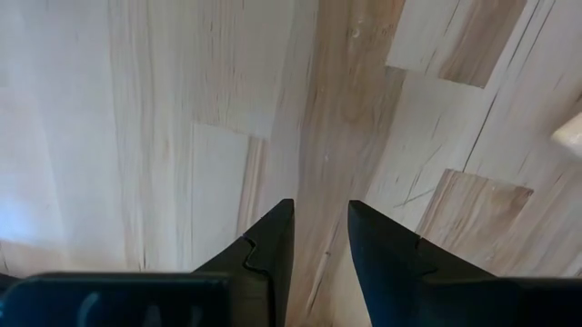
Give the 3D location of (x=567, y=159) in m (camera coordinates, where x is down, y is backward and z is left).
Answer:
(-0.003, -0.134, -0.126)

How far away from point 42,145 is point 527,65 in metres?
0.262

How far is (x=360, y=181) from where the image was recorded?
0.512ft

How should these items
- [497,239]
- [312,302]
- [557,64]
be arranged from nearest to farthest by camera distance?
1. [557,64]
2. [497,239]
3. [312,302]

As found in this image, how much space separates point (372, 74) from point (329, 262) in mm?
114

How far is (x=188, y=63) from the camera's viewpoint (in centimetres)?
14.4

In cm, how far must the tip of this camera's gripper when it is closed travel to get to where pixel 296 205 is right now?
6.0

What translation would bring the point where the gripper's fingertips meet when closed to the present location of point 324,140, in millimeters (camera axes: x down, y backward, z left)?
(-32, -40, -6)

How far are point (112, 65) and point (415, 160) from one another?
0.162 meters

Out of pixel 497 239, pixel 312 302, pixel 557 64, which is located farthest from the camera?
pixel 312 302

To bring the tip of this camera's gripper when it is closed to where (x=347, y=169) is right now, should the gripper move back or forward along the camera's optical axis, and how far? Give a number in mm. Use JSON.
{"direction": "forward", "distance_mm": 45}

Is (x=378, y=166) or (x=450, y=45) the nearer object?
(x=450, y=45)

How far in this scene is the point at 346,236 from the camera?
172 mm

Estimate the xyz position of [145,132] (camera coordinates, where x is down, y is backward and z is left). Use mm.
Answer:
(-19, -165, 83)

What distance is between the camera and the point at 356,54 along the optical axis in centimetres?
13.0

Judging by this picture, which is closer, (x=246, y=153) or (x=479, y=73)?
(x=479, y=73)

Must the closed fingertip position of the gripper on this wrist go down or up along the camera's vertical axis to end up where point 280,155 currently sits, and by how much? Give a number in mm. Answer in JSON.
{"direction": "up", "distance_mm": 25}

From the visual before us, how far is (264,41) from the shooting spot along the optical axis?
0.135m

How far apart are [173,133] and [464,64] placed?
0.147 metres

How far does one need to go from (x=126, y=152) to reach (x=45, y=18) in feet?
0.248

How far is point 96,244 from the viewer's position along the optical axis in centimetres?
21.0

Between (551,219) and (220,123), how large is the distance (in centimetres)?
17.7

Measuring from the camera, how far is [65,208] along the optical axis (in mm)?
200

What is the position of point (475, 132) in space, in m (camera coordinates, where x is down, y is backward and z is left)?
(-0.016, -0.136, -0.085)

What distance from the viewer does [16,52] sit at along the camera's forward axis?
0.512 feet

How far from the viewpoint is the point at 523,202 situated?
14.6 centimetres

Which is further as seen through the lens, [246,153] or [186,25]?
[246,153]
